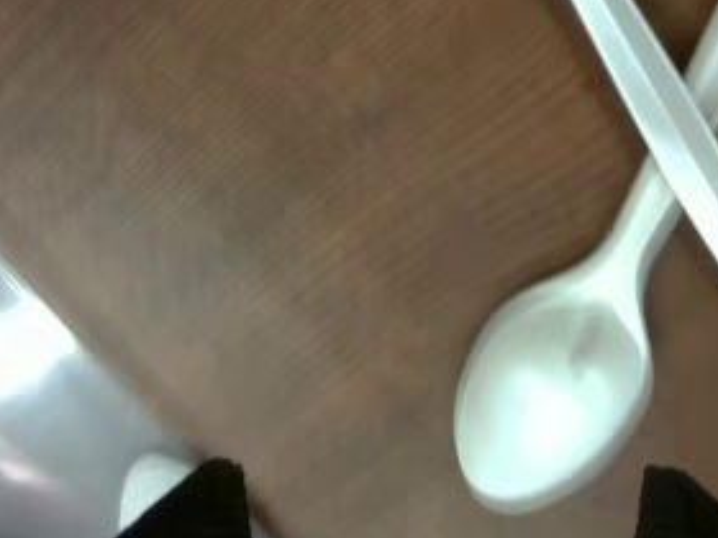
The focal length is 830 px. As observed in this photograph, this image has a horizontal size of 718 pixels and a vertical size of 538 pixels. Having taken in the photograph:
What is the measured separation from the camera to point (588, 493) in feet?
0.627

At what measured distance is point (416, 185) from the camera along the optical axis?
177mm

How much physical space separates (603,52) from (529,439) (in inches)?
3.43

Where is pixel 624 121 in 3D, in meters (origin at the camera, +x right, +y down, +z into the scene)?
(0.053, -0.030, 0.161)

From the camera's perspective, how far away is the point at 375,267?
0.609 ft

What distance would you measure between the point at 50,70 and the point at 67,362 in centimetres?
7.2

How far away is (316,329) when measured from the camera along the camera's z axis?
195 millimetres

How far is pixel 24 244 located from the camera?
20.7 centimetres

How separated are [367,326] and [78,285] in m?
0.071

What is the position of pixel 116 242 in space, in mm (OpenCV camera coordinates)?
(-56, -7, 200)

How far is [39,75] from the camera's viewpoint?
0.191m

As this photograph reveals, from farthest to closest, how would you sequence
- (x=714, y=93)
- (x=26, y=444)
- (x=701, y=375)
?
(x=26, y=444)
(x=701, y=375)
(x=714, y=93)

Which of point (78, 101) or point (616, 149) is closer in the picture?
point (616, 149)

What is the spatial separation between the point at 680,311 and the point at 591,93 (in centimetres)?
5.0

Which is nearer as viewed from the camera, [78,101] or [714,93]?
[714,93]

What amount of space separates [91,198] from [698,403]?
144mm

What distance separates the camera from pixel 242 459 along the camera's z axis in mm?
212

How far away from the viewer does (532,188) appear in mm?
171

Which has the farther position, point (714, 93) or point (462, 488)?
point (462, 488)

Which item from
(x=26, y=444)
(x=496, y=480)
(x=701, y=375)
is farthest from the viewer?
(x=26, y=444)

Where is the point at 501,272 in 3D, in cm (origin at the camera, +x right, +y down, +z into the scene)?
(3.1, 0.1, 17.9)

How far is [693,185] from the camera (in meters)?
0.155

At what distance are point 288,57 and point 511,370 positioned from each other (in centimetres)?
8.2
